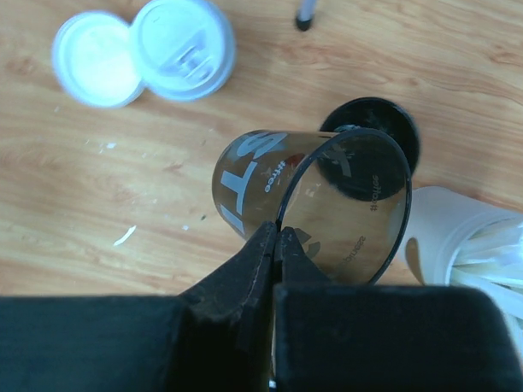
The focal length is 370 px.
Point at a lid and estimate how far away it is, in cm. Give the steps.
Position in the image: (99, 78)
Edge pixels: (82, 13), (105, 107)
Apparent size = √((105 - 82)² + (107 - 13)²) = 97 px
Real size ≈ 9.3 cm
Depth = focal length · real size / apparent size = 370 · 9.3 / 97 = 35.5 cm
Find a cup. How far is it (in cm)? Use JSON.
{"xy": [320, 182], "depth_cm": 20.9}
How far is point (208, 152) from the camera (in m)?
0.424
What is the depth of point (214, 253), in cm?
44.1
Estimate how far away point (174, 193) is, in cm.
42.8
